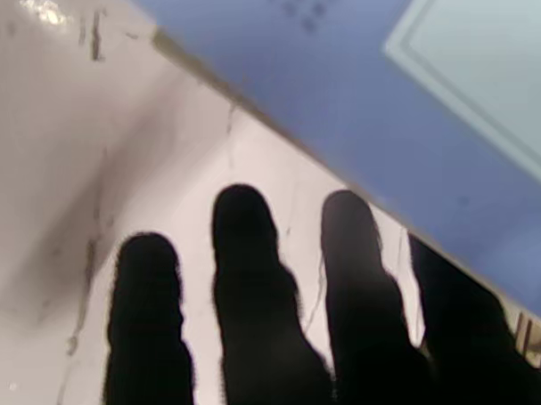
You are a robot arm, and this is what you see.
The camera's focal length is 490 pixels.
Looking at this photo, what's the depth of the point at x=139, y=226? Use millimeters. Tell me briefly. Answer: 180 mm or so.
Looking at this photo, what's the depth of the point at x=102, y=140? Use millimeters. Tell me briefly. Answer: 167 mm or so.
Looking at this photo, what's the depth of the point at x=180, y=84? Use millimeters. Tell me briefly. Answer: 190 mm or so.
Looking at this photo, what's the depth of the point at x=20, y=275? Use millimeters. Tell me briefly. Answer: 149 mm or so.
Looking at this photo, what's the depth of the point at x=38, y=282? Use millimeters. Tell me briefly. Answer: 153 mm or so.
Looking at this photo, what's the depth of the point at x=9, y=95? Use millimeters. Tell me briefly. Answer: 144 mm or so.
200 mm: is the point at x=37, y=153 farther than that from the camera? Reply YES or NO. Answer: NO.
